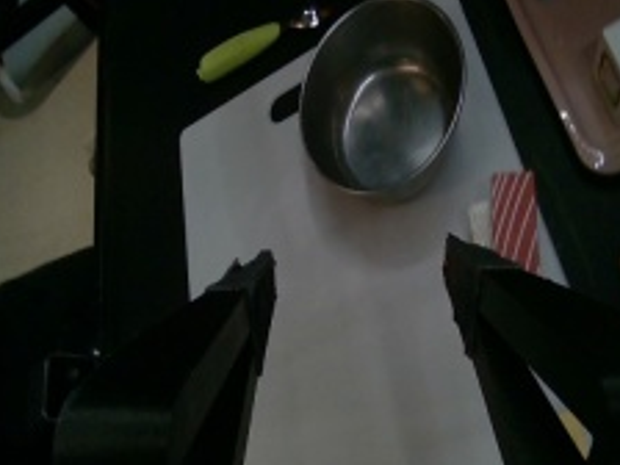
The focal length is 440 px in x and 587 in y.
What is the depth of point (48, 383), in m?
0.330
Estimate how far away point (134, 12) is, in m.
0.536
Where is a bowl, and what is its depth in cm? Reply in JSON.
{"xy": [383, 92], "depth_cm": 36.3}
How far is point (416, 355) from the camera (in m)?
0.293
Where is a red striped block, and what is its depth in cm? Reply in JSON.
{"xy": [513, 200], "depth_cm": 26.8}
